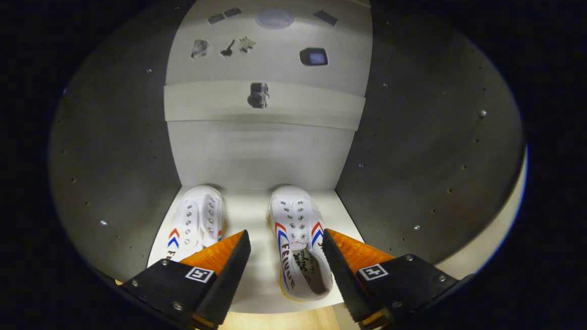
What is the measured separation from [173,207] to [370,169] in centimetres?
34.6

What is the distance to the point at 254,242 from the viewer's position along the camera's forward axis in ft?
0.696

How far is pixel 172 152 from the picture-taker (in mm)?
240

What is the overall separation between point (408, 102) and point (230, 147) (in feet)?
0.908

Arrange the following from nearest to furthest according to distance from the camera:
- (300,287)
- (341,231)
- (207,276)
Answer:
(207,276) < (300,287) < (341,231)

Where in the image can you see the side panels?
[429,144]

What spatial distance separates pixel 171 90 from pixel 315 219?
31.9 centimetres

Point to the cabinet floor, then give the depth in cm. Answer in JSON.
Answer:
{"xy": [252, 280], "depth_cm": 15.4}

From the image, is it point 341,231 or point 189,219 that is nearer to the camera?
point 189,219

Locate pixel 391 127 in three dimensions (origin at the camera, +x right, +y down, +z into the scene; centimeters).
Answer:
(13.5, -5.9, 19.4)

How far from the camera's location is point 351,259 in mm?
91

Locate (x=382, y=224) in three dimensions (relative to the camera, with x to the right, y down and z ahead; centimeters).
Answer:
(12.9, 9.8, 19.9)

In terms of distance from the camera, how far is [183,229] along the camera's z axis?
0.524 ft

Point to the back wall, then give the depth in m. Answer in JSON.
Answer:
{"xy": [258, 154], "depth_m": 0.279}

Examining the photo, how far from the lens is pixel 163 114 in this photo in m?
0.193

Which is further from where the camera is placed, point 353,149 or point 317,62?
point 353,149

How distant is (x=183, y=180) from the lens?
280mm

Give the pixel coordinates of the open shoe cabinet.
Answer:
[111, 154]

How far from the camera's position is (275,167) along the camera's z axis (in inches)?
11.78

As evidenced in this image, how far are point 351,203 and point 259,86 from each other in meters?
0.275

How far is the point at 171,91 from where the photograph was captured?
18.0 centimetres
